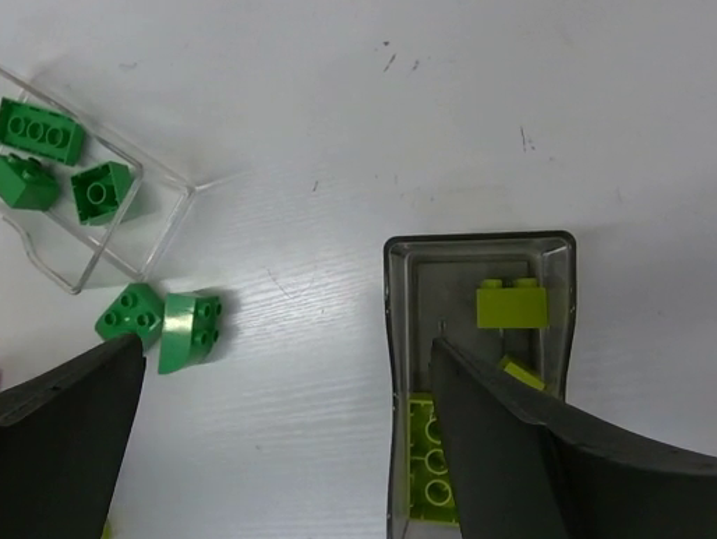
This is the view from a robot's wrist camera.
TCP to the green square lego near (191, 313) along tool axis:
10 cm
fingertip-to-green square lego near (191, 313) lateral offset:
Left: 6 cm
